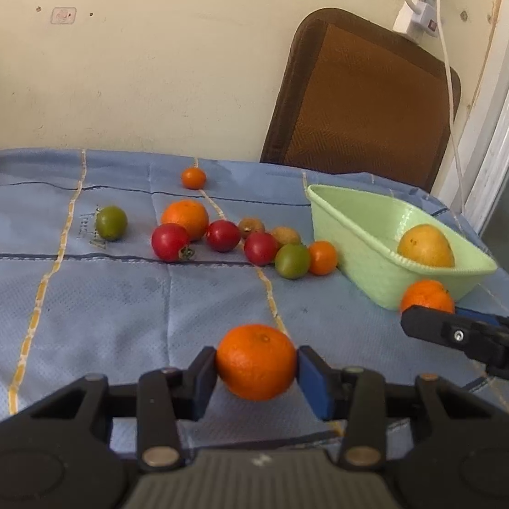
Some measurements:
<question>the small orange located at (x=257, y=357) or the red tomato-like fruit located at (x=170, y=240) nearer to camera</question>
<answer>The small orange.</answer>
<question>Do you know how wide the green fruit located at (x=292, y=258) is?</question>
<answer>2.9 cm.</answer>
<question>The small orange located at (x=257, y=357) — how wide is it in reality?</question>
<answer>3.4 cm.</answer>
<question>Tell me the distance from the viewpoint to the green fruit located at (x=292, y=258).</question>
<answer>27.2 cm.</answer>
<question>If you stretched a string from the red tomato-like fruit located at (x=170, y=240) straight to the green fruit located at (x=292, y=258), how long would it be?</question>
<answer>9.7 cm.</answer>
